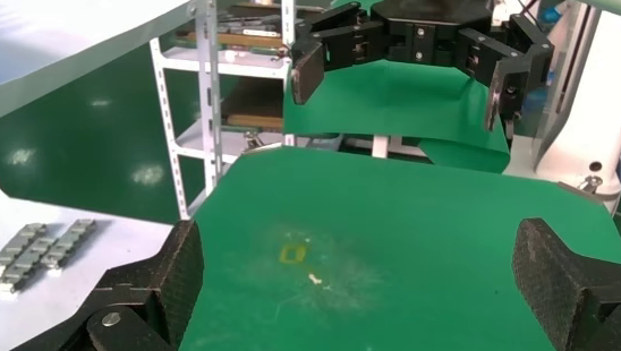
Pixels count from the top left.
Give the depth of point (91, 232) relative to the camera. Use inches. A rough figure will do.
Around 33 inches.
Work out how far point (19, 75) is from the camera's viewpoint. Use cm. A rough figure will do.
Around 36 centimeters.
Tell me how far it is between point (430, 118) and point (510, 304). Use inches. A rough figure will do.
Around 35 inches.
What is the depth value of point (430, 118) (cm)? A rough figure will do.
Around 139 centimeters.
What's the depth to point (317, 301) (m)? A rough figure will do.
Around 0.56 meters.
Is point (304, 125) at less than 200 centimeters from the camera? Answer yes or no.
Yes.
